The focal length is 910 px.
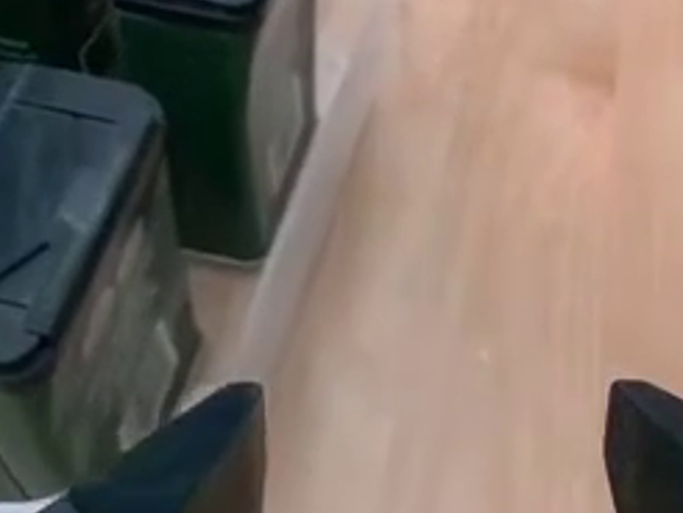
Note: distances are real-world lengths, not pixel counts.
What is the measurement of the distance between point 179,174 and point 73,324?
7.7 cm

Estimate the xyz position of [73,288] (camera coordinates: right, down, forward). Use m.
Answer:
(-0.038, 0.005, 0.130)

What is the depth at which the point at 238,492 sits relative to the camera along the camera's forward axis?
92 mm

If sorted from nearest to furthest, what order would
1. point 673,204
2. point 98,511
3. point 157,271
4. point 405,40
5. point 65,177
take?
point 98,511
point 65,177
point 157,271
point 673,204
point 405,40

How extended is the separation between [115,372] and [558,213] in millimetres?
141

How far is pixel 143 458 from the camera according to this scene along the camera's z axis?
0.279 ft

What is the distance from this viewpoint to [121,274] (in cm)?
14.6

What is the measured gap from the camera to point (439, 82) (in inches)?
11.00

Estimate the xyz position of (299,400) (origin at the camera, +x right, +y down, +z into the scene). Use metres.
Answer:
(-0.010, 0.034, 0.214)

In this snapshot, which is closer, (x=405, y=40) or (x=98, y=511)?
(x=98, y=511)

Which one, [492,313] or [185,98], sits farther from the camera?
[492,313]

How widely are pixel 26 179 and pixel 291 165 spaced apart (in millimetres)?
103

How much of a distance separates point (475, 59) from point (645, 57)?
5.5 centimetres

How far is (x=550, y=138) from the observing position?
0.27 meters

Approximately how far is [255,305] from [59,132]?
89mm

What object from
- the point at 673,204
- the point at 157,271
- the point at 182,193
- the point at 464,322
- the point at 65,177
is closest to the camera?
the point at 65,177

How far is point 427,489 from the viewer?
20.1 cm

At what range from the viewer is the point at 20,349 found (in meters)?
0.12

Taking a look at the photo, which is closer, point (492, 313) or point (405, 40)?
point (492, 313)

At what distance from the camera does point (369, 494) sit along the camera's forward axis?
200 millimetres

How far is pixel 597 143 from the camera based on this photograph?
0.874ft

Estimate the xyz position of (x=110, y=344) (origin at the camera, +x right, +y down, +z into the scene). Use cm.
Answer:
(-3.8, 1.4, 14.7)
